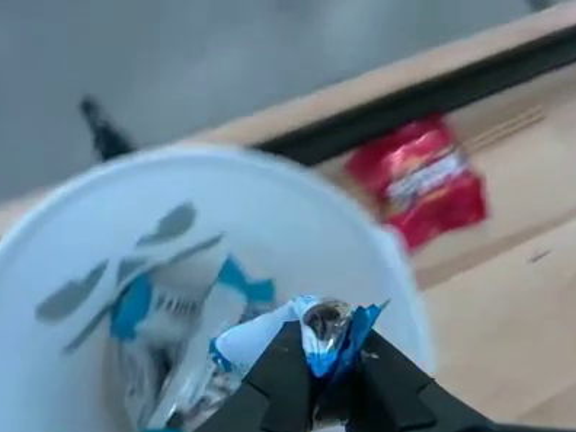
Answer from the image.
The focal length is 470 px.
Query: Quick one: is the red pack farther from the lens than the white bucket at <22, 387>, or closer?
Result: farther
Query: Which side is the white bucket at <22, 387> on compared to the red pack in the image, right or left?
Result: left
Query: To reach the red pack in this image, which way should the white bucket at <22, 387> go vertically?
Result: up
Query: Is the red pack slimmer than 3 cm?
Result: no
